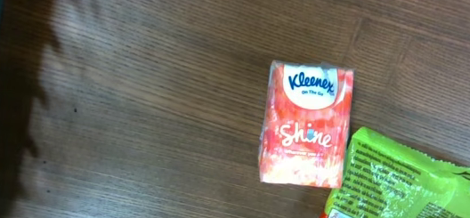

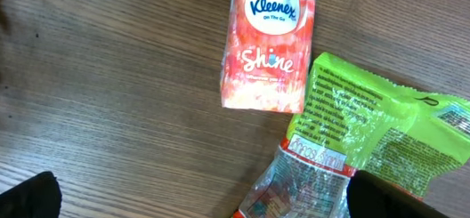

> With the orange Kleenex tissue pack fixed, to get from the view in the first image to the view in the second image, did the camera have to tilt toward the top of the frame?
No
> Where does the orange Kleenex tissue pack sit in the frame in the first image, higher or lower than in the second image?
Lower
